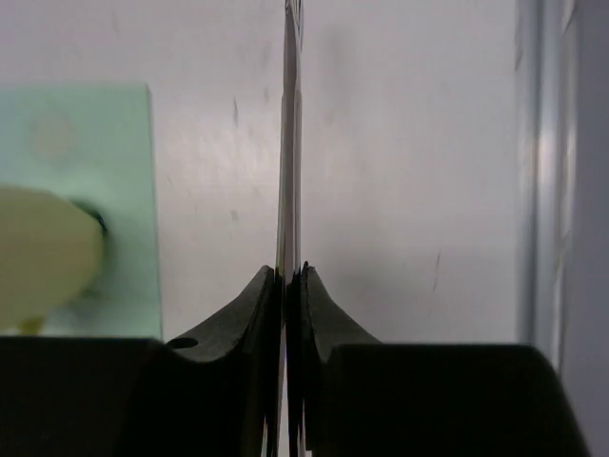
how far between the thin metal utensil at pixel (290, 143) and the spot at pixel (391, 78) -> 3.3 in
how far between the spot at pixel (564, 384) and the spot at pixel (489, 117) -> 7.7 in
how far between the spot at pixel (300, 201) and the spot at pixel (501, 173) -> 5.6 in
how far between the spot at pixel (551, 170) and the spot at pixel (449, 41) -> 4.5 in
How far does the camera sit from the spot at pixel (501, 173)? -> 10.2 in
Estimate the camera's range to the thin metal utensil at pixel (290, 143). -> 10.3 in
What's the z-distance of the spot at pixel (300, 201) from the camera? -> 10.4 in
